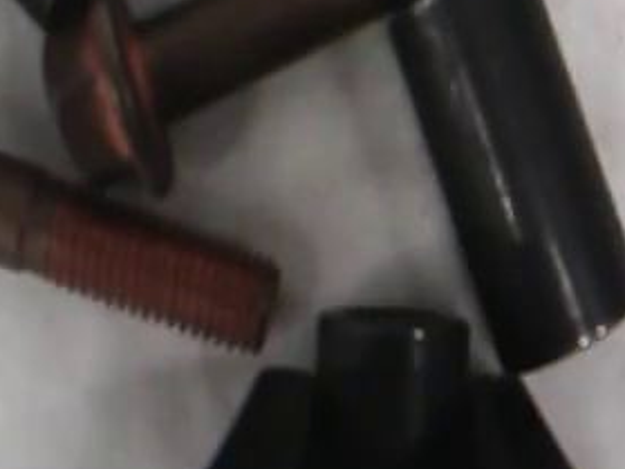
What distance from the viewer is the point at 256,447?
10.2 cm

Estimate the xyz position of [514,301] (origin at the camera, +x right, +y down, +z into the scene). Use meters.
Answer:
(0.021, 0.007, 0.115)

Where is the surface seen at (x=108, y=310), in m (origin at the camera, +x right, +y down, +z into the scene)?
(-0.023, 0.008, 0.128)

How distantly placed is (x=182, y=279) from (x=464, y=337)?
0.098 feet

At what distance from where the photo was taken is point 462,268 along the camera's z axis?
0.13 meters

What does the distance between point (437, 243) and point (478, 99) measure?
2.2cm

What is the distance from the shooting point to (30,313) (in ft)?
0.42

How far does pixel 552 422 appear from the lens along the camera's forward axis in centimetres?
12.7

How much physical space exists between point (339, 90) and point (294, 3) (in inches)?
0.53

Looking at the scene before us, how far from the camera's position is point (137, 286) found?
0.12 metres

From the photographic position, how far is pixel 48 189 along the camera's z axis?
11.7 cm

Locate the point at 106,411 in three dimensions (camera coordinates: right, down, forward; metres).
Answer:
(-0.023, 0.020, 0.130)

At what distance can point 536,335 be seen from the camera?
0.12 m

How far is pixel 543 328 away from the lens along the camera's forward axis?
11.4 cm

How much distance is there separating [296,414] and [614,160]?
49mm

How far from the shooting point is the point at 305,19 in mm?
118

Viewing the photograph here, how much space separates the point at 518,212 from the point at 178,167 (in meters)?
0.04

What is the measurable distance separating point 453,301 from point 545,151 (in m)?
0.02
